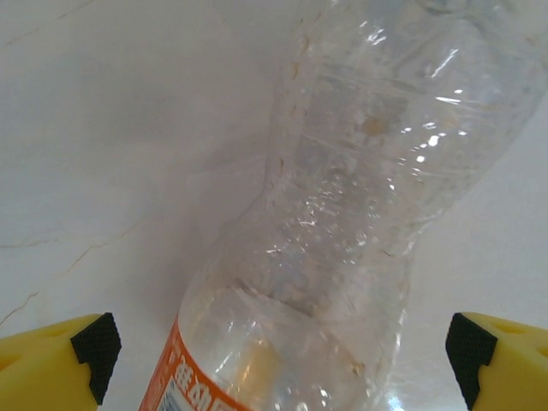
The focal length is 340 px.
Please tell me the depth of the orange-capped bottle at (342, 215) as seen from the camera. 13.8 centimeters
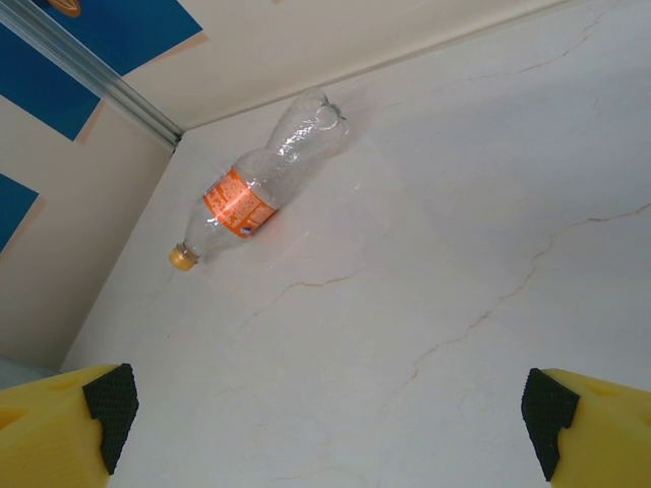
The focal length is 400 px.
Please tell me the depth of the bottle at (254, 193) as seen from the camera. 42.4 centimeters
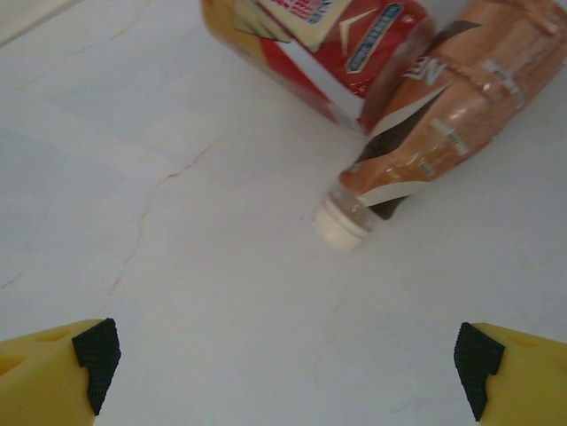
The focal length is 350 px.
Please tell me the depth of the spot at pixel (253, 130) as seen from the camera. 25.8 centimeters
